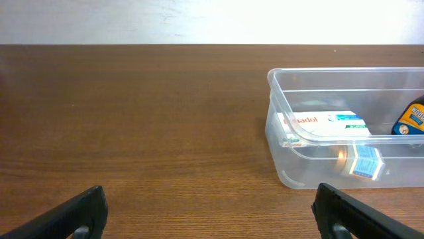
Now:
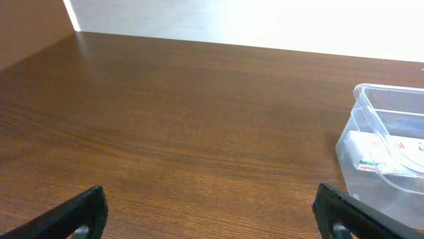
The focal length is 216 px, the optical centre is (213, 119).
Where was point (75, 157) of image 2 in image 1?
out of view
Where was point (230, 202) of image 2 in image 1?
[167, 201]
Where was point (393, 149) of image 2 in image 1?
[294, 125]
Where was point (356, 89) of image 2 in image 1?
[269, 74]
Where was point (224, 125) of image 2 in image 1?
[160, 126]
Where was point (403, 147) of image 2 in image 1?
[316, 120]
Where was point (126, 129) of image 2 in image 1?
[51, 147]
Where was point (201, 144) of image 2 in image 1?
[136, 149]
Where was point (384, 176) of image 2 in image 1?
[295, 149]
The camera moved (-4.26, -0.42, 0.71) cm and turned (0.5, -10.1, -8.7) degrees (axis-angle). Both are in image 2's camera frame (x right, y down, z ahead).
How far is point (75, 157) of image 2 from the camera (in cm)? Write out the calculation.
Same point in image 1: out of view, so can't triangulate
Estimated depth ≈ 28.9 cm
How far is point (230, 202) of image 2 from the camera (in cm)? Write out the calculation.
Same point in image 1: (167, 201)
Lens distortion: small
Corrected for the turn = (167, 201) rotated by (-0.5, 10.1, 8.7) degrees = (194, 196)
Disparity in x = 194 − 230 = -36 px
Pixels from centre = 194 − 213 = -19 px
Depth = (focal length × move right − pixels from centre × move ahead) / disparity = (216 × (-4.26) − (-19) × 0.71) / (-36) = (-920.16 − (-13.49)) / (-36) = -906.67 / (-36) = 25.2 cm
